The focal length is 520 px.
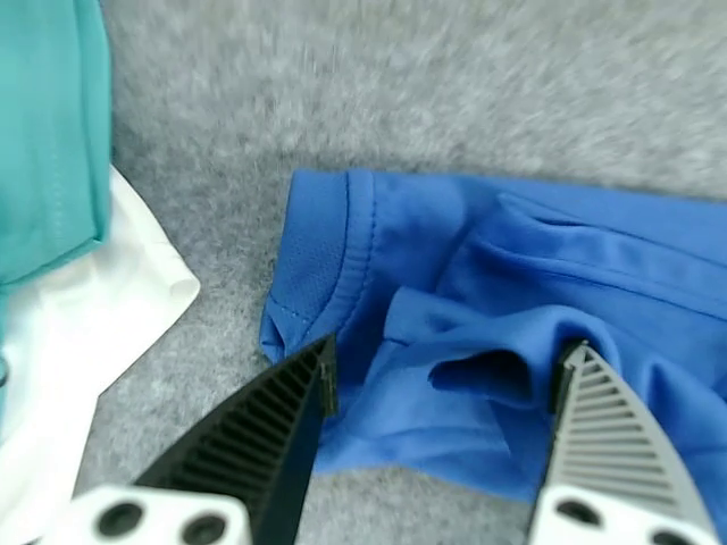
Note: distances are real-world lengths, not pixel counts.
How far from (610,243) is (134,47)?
5.76 inches

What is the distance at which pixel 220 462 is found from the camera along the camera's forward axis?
8.8cm

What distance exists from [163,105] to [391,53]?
0.070 m

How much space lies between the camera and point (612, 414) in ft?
0.316

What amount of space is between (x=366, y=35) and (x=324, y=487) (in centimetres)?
13.8

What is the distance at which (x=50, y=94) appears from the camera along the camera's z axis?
149 millimetres

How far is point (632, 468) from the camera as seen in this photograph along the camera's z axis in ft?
0.269

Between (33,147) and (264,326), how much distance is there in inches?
3.27

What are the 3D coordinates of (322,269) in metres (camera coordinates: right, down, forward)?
(-0.009, 0.000, 0.144)

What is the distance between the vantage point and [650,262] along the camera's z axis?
139 millimetres

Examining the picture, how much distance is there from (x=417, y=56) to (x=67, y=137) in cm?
10.5

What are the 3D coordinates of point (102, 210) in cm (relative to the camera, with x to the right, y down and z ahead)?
(-7.3, -1.7, 15.0)

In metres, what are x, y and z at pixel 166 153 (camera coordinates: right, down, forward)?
(-0.057, -0.035, 0.159)

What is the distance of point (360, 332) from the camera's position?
146mm

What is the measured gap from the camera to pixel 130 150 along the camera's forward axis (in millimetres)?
159

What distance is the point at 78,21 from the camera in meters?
0.150

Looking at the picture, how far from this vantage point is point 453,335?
12.8 centimetres
